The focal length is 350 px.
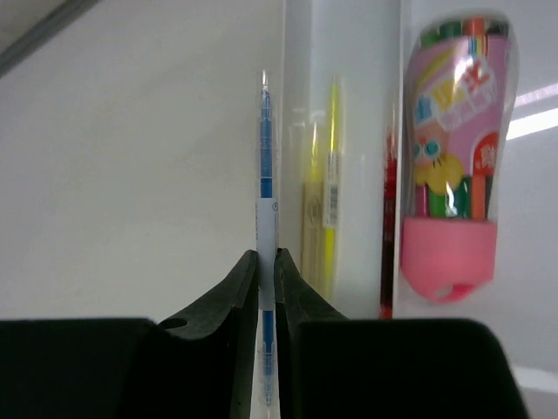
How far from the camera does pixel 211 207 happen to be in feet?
0.876

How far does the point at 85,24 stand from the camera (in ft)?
1.134

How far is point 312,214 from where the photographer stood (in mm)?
220

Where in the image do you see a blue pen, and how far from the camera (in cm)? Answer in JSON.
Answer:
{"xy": [266, 188], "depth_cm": 13.9}

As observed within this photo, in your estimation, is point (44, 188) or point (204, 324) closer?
point (204, 324)

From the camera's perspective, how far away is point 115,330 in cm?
3.3

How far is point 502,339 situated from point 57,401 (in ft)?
0.684

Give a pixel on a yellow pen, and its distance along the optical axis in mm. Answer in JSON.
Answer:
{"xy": [329, 192], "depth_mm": 216}

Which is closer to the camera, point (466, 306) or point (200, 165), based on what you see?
point (466, 306)

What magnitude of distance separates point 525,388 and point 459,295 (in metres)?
0.065

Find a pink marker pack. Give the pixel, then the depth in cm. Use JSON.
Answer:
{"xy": [453, 175], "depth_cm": 15.4}

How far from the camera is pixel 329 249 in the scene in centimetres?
21.7

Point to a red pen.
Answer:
(389, 218)

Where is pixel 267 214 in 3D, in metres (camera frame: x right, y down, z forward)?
(-0.005, 0.001, 0.135)

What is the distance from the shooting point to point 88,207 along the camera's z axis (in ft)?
1.081

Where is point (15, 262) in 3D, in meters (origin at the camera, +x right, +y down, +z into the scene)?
(-0.295, 0.056, 0.379)

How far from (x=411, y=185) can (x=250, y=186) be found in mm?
119

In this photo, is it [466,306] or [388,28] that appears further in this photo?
[388,28]

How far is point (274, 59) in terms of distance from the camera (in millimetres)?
249

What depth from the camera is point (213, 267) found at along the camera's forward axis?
0.264m

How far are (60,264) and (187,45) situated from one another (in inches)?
9.74
